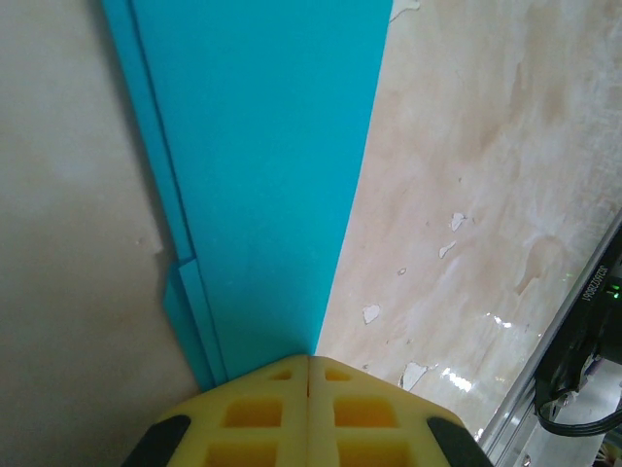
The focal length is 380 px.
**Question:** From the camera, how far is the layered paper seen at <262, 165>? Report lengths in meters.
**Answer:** Approximately 0.074 meters.

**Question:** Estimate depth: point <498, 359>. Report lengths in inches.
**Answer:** About 7.7 inches from the camera.

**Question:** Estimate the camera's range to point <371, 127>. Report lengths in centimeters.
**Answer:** It's 9.1 centimeters away.

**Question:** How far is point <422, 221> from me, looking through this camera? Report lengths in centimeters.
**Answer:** Point <422, 221> sits about 11.6 centimeters away.

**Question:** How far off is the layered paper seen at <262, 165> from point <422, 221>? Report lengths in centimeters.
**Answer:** Just about 6.1 centimeters.

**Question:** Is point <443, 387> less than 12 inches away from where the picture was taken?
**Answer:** Yes.

